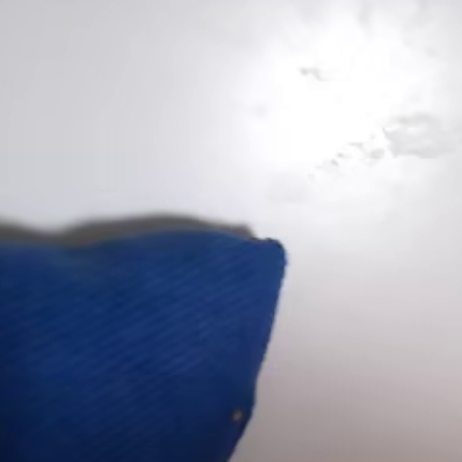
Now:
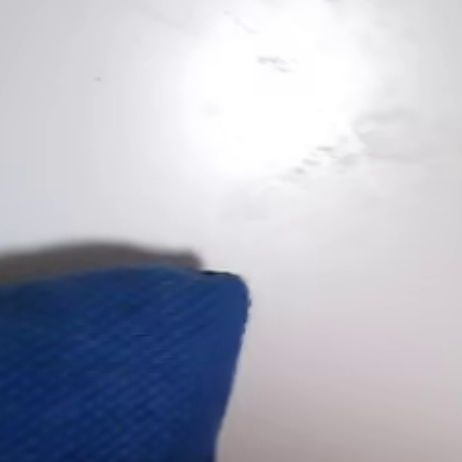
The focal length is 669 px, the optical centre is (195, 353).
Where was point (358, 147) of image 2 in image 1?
[385, 144]
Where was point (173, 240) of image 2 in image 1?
[229, 216]
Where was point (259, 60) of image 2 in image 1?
[302, 69]
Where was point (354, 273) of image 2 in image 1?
[382, 254]
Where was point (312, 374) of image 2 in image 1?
[342, 343]
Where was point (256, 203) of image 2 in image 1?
[296, 189]
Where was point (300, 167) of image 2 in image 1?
[335, 159]
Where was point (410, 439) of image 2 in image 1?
[433, 411]
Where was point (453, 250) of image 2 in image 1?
out of view
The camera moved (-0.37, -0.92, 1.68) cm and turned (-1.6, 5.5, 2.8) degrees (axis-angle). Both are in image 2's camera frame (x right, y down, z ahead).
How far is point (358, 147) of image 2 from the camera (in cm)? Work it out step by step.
Same point in image 1: (385, 144)
Lens distortion: small
Corrected for the turn = (385, 144) rotated by (1.6, -5.5, -2.8) degrees = (308, 121)
Parallax in x = 308 - 358 = -50 px
Pixels from centre = 308 - 195 = 113 px
Depth = (focal length · move right - pixels from centre · move ahead) / parallax = (669 · (-0.37) - 113 · 1.68) / (-50) = (-247.53 - 189.84) / (-50) = -437.37 / (-50) = 8.7 cm
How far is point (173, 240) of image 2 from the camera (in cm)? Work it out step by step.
Same point in image 1: (229, 216)
Lens distortion: small
Corrected for the turn = (229, 216) rotated by (1.6, -5.5, -2.8) degrees = (158, 196)
Parallax in y = 196 - 240 = -44 px
Pixels from centre = 196 - 353 = -157 px
Depth = (focal length · move down - pixels from centre · move ahead) / parallax = (669 · (-0.92) - (-157) · 1.68) / (-44) = (-615.48 - (-263.76)) / (-44) = -351.72 / (-44) = 8.0 cm
